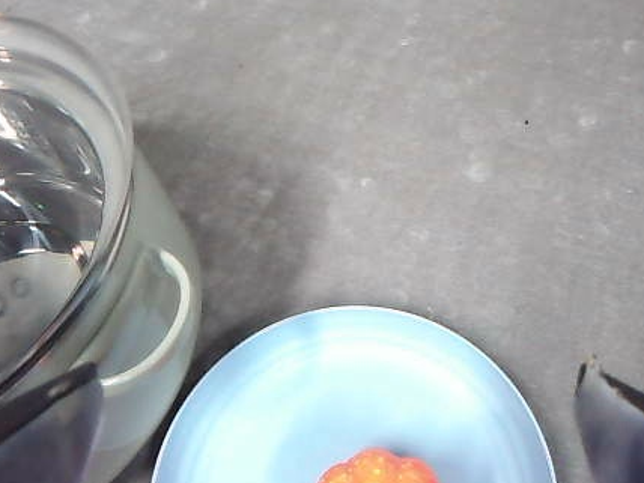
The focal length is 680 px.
the plate at <253, 449> depth (from camera) ... 371 mm
the point at <375, 375> depth (from camera) ... 384 mm
the point at <80, 319> depth (from camera) ... 278 mm
the point at <450, 45> depth (from camera) ... 528 mm
the point at <509, 336> depth (from camera) ... 393 mm
the point at <611, 277> depth (from camera) ... 404 mm
the point at <352, 131> distance to camera ... 493 mm
